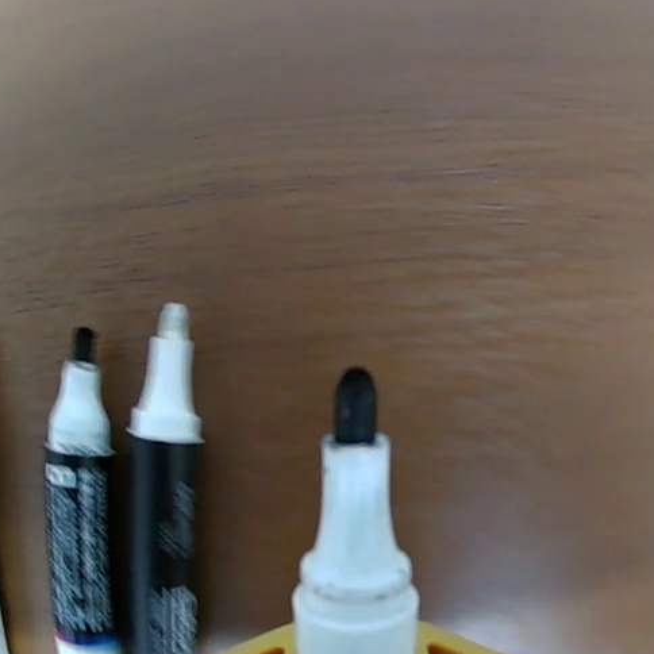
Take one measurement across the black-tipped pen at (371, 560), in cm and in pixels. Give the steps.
True span ≈ 1.2 cm
Opposite edges: (303, 560), (410, 560)
Span in pixels = 410 - 303 = 107 px
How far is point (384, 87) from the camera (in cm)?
12.3
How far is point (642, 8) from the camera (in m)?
0.128
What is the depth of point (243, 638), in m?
0.115
